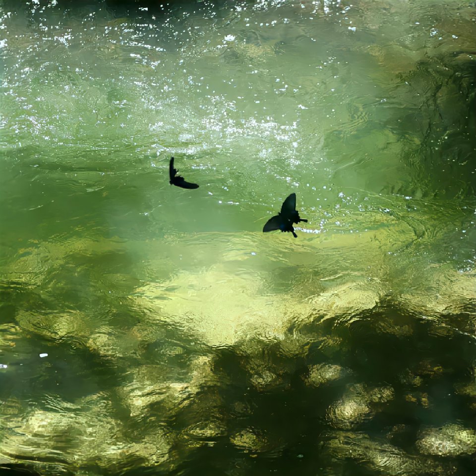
the submerged rock at (357, 405) max extent: 0.18 m
